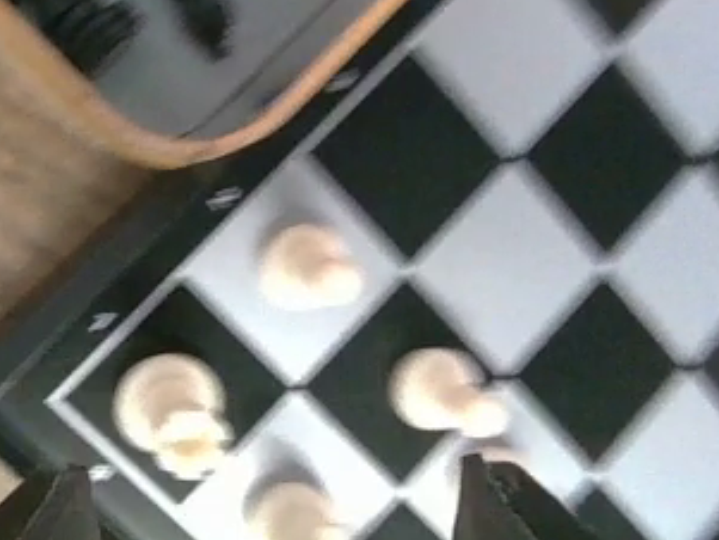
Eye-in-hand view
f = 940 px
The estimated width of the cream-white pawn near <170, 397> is two centimetres.
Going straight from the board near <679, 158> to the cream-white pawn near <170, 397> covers twelve centimetres.
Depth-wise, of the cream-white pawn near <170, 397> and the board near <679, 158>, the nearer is the cream-white pawn.
